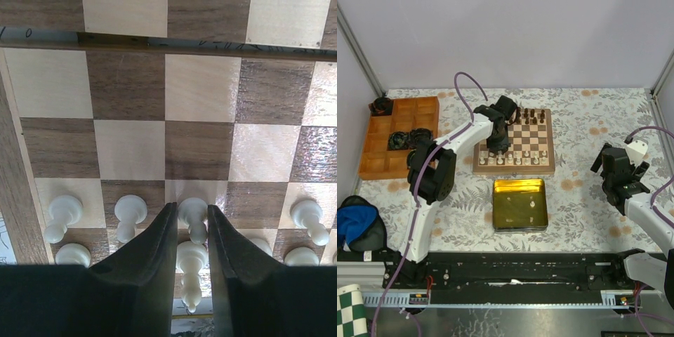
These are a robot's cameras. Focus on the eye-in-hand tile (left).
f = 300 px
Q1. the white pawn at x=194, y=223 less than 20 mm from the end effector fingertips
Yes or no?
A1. Yes.

